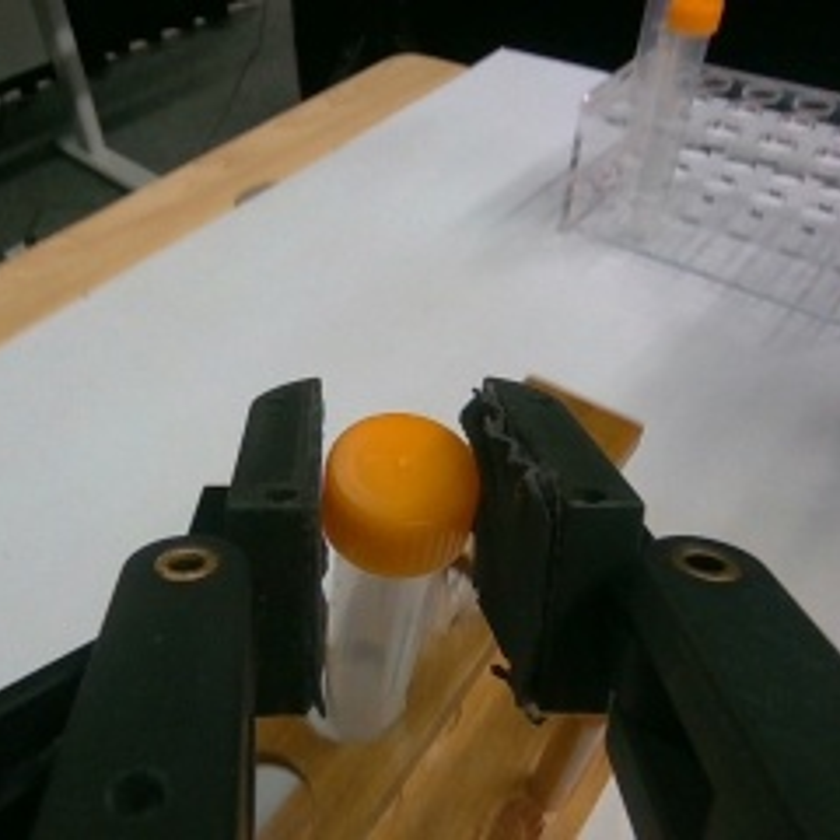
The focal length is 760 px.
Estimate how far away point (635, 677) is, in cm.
7.2
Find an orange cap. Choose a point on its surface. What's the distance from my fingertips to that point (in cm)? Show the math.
Where the fingertips would meet: at (393, 471), depth ~ 11.4 cm
Orange cap: at (397, 474), depth ~ 8.7 cm
Ahead = object depth - fingertip depth = 8.7 - 11.4 = -2.7 cm
Right of the fingertips ~ -0.2 cm
Down from the fingertips ~ -0.1 cm
Distance = sqrt(ahead**2 + right**2 + down**2) = sqrt((-2.7)**2 + (-0.2)**2 + (-0.1)**2) = 2.7 cm
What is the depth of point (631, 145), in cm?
37.1
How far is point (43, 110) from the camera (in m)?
2.02
